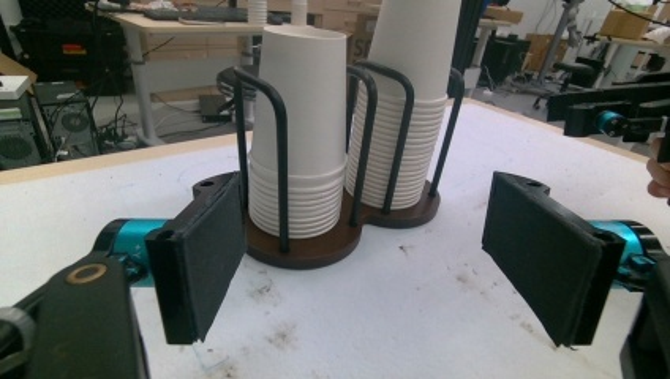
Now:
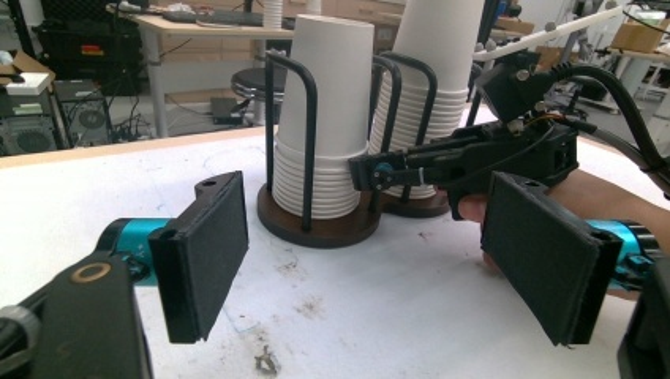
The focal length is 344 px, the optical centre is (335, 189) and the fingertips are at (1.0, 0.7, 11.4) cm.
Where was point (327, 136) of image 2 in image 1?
[301, 154]
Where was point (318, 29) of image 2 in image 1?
[286, 44]
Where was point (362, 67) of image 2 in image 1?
[335, 81]
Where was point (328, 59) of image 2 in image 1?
[298, 75]
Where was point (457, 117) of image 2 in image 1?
[436, 125]
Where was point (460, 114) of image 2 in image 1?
[440, 122]
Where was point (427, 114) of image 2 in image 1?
[405, 124]
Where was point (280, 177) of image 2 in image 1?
[255, 197]
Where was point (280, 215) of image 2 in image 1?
[256, 236]
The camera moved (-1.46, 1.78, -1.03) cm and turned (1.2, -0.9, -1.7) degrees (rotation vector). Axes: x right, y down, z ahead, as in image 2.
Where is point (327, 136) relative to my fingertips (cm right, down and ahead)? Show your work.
In image 1: (301, 154)
Lens distortion: small
With the camera's turn undone = (301, 154) rotated by (-1.2, 0.9, 1.7) degrees = (307, 160)
Parallax in y = 160 - 136 = 24 px
Pixels from centre = 160 - 189 = -29 px
Depth = (focal length * move down - pixels from centre * move ahead) / parallax = (344 * 1.78 - (-29) * (-1.03)) / 24 = (612.32 - 29.87) / 24 = 582.45 / 24 = 24.3 cm
Right of the camera = (x - centre x) * depth / focal length = (327 - 335) * 24.3 / 344 = -0.6 cm
Down from the camera = (y - centre y) * depth / focal length = (136 - 189) * 24.3 / 344 = -3.7 cm
From the fingertips = (right, down, depth) - fingertips = (-0.6, -3.7, 24.3) - (1.0, 0.7, 11.4) = (-1.6, -4.4, 12.9) cm
Between the fingers? no
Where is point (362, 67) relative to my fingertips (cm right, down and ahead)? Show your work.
In image 1: (335, 81)
Lens distortion: small
With the camera's turn undone = (335, 81) rotated by (-1.2, 0.9, 1.7) degrees = (343, 89)
Parallax in y = 89 - 67 = 22 px
Pixels from centre = 89 - 189 = -100 px
Depth = (focal length * move down - pixels from centre * move ahead) / parallax = (344 * 1.78 - (-100) * (-1.03)) / 22 = (612.32 - 103) / 22 = 509.32 / 22 = 23.2 cm
Right of the camera = (x - centre x) * depth / focal length = (362 - 335) * 23.2 / 344 = 1.8 cm
Down from the camera = (y - centre y) * depth / focal length = (67 - 189) * 23.2 / 344 = -8.2 cm
From the fingertips = (right, down, depth) - fingertips = (1.8, -8.2, 23.2) - (1.0, 0.7, 11.4) = (0.8, -8.9, 11.8) cm
Between the fingers? no
